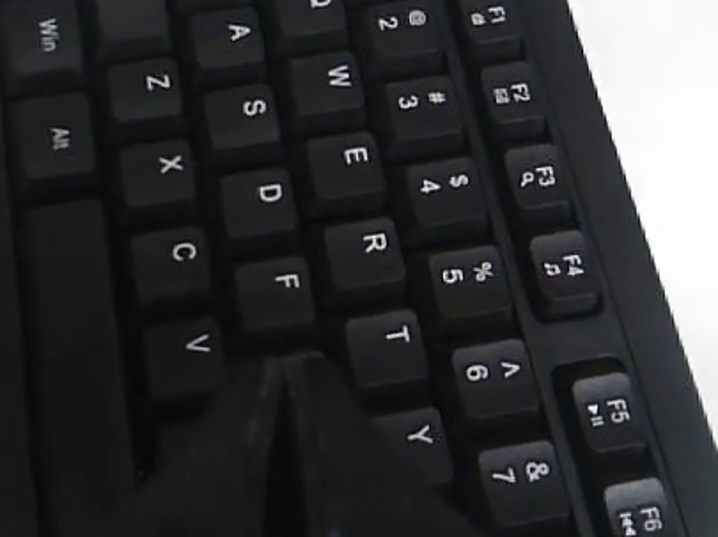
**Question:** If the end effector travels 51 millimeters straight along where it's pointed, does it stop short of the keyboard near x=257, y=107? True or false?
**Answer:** true

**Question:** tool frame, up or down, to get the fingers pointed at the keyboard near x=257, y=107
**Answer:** up

